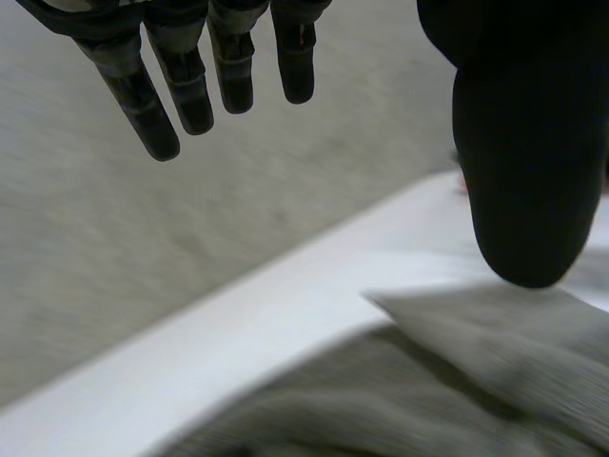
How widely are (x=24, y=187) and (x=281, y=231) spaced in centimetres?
41.5

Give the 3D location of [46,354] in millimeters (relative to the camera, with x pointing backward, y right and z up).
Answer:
(-544, -381, -181)

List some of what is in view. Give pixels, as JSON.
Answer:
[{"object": "cloth", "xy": [427, 382]}]

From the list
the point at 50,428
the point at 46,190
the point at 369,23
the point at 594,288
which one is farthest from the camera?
the point at 369,23

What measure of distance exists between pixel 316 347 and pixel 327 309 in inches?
2.91

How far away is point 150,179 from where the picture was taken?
2.000 feet

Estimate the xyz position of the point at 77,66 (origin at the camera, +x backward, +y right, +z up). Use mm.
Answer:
(-551, -339, 246)

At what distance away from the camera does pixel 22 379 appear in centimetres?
53.1

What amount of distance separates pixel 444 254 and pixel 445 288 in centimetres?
9.1

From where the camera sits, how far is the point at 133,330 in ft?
1.984

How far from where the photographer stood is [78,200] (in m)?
0.559

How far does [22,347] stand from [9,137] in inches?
11.67

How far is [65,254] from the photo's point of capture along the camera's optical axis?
0.552 meters

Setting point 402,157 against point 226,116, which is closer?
point 226,116

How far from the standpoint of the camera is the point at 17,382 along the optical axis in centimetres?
52.8

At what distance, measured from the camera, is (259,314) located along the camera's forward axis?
0.524 meters

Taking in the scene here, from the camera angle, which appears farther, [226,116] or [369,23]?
[369,23]

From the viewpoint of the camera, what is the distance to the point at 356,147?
0.824 meters
